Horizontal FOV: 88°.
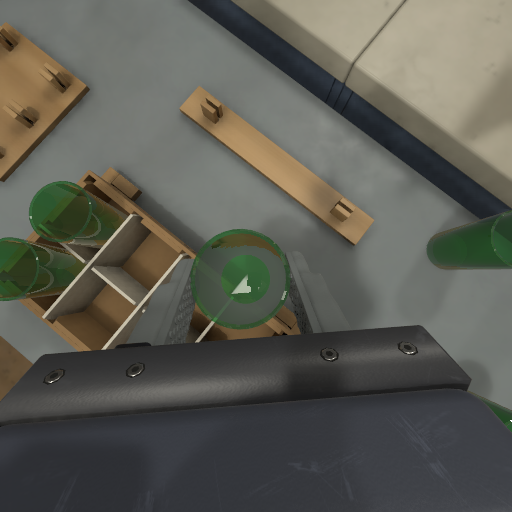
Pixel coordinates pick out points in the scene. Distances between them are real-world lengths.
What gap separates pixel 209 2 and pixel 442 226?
1.445 feet

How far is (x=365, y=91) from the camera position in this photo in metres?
0.315

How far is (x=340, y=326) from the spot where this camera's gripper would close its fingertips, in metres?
0.080

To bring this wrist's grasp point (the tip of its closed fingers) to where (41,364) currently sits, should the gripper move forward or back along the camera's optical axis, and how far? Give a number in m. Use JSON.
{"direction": "back", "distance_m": 0.092}

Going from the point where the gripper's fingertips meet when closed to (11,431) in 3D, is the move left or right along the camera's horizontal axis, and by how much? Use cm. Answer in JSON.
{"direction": "left", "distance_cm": 4.2}

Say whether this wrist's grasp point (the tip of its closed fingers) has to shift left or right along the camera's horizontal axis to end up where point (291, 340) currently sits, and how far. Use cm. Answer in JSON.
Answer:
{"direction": "right", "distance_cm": 1.9}

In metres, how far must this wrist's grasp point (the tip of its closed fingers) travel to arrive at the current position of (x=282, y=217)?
0.179

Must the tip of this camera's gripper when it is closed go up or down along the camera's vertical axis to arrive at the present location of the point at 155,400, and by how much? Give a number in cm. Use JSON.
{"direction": "down", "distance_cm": 2.5}

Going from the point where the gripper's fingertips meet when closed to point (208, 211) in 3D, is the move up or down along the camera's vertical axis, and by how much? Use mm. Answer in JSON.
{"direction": "up", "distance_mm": 64}

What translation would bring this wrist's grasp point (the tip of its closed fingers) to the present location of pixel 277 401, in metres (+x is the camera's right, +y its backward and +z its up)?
(0.014, 0.104, -0.025)

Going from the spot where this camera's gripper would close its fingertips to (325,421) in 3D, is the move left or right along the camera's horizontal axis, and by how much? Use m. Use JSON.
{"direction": "right", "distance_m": 0.023}

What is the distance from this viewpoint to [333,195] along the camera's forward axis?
1.062 feet

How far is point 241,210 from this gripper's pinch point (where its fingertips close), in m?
0.178

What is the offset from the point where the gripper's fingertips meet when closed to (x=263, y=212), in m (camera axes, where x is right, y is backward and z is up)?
(0.018, -0.165, 0.063)

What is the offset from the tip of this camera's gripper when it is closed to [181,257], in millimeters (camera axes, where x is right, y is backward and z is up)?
(-64, -95, 7)

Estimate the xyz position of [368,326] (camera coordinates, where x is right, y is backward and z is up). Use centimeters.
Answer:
(13.6, -31.7, -8.5)

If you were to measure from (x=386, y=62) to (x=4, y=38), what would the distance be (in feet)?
1.563

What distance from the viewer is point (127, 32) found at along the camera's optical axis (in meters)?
0.349

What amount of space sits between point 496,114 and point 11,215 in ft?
1.905

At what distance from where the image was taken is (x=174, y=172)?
0.332 meters
